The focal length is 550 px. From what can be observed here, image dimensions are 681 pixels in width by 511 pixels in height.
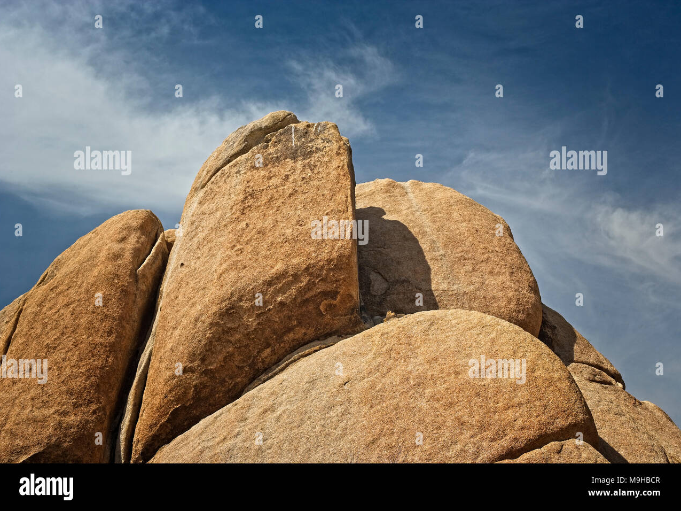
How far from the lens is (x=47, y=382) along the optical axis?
966 centimetres

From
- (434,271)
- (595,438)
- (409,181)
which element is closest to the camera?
(595,438)

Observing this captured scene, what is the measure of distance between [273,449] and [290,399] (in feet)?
2.66

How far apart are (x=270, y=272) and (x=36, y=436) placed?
15.4 ft

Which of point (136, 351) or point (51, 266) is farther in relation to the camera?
point (51, 266)

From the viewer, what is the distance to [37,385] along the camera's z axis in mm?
9688

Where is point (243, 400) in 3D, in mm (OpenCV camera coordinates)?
(-1501, 2251, 8600)

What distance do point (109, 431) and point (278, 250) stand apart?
427 centimetres

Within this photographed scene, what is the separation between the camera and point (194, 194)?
488 inches

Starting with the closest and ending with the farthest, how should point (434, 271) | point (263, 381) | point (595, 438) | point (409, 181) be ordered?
point (595, 438) → point (263, 381) → point (434, 271) → point (409, 181)

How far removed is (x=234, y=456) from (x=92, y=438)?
302 cm

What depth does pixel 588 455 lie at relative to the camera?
21.4 ft

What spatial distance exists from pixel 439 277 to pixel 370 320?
1734 mm

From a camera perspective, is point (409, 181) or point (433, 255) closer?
point (433, 255)

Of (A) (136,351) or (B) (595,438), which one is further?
(A) (136,351)

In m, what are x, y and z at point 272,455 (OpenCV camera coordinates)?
(-0.92, 2.71, 7.53)

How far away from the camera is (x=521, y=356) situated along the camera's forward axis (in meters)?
7.39

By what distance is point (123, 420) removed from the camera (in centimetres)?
971

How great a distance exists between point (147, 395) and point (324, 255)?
3895mm

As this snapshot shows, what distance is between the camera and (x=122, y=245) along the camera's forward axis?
11345mm

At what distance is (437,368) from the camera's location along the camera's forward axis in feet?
24.7

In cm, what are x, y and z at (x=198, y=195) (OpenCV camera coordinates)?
(-310, -131, 1208)
